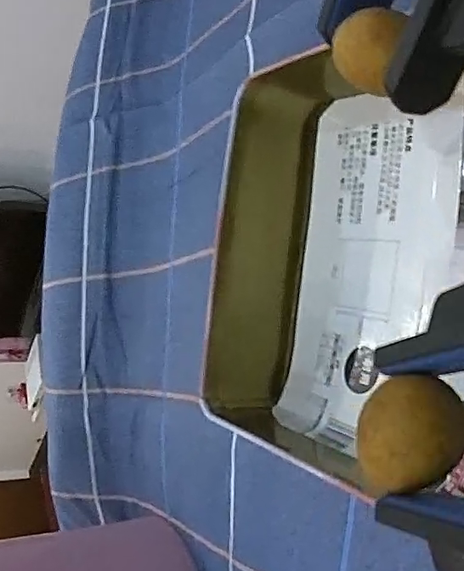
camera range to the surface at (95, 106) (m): 0.43
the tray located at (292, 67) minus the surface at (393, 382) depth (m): 0.09
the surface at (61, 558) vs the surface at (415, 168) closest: surface at (415, 168)
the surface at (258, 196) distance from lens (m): 0.23
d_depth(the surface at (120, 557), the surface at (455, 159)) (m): 0.12
